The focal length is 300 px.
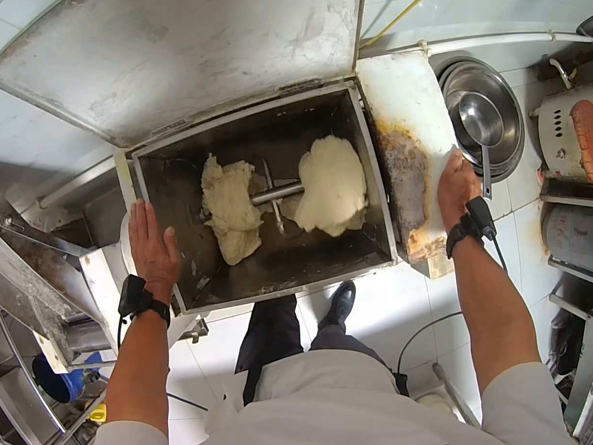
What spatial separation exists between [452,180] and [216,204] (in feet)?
1.667

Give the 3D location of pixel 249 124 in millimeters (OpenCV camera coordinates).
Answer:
(-114, -242, 710)

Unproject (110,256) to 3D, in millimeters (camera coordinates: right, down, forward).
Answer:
(-368, 69, 512)

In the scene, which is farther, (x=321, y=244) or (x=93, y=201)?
(x=93, y=201)

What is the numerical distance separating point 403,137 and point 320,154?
177mm

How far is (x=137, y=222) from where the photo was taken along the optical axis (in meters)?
0.474

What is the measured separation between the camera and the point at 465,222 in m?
0.403

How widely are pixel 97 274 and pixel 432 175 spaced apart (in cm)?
65.6

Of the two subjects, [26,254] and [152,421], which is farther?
[26,254]

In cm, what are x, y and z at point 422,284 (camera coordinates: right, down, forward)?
(61.1, 29.5, 133.8)

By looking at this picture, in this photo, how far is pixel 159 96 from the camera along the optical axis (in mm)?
368

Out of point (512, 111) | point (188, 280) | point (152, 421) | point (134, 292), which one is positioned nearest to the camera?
point (152, 421)

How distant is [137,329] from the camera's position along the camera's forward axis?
0.372 metres

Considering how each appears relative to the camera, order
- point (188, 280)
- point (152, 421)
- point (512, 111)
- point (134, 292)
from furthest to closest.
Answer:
point (512, 111) > point (188, 280) > point (134, 292) > point (152, 421)

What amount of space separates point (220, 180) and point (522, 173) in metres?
1.580

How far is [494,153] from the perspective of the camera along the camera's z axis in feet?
2.242

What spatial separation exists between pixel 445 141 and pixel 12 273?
0.954 metres

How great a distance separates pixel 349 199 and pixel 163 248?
360 millimetres

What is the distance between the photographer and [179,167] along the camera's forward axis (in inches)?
26.28

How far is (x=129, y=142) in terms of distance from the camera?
45.7 cm

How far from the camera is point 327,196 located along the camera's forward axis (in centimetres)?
57.9

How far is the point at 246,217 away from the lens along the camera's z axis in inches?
26.93

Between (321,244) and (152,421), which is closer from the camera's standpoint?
(152,421)
